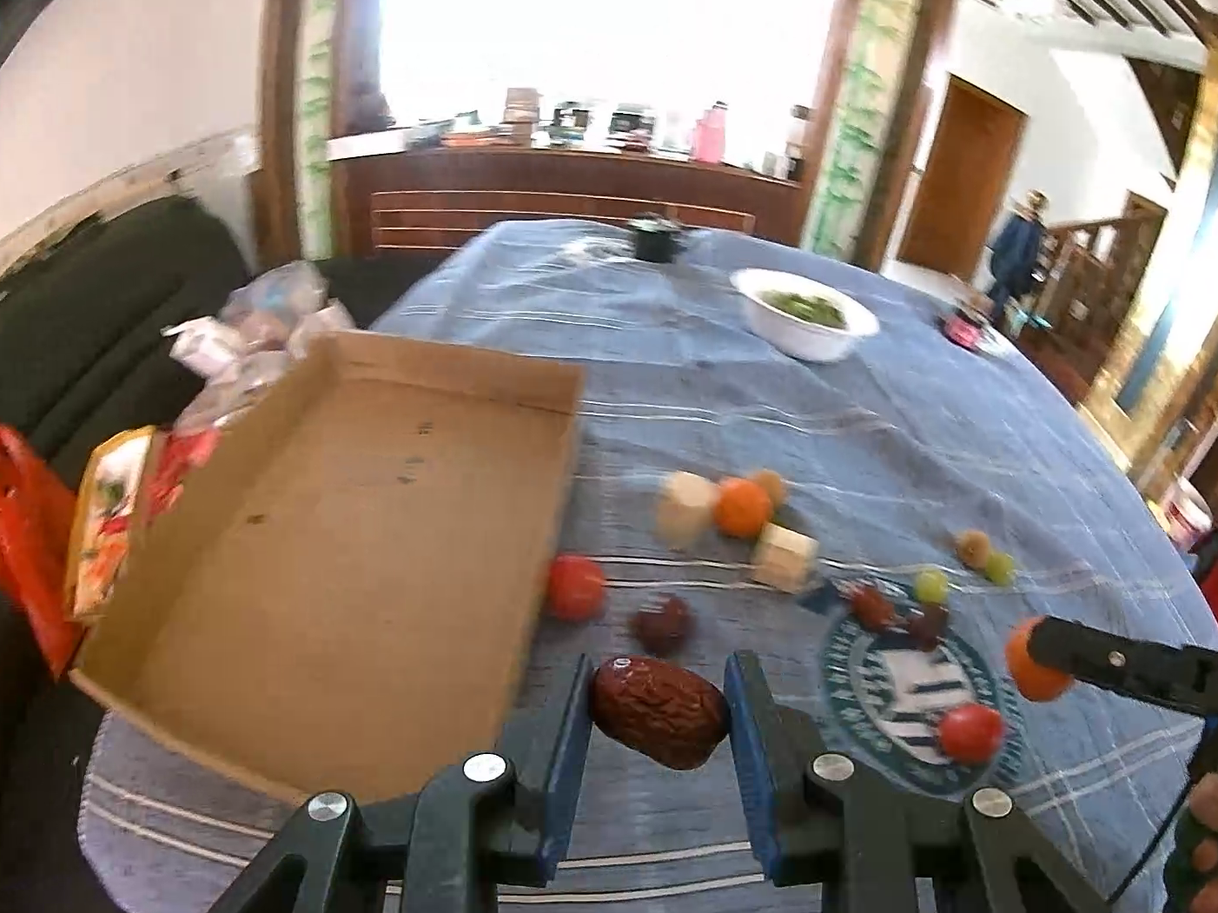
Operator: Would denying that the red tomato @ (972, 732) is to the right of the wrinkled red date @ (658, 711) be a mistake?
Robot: yes
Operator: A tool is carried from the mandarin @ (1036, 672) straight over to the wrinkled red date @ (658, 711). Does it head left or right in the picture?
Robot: left
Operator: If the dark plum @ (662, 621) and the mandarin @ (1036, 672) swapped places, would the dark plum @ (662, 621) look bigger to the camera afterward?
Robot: yes
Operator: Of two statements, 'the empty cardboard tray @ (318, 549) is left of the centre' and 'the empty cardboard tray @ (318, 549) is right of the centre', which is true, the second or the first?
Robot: the first
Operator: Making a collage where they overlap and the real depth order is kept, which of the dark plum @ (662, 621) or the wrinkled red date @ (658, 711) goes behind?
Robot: the dark plum
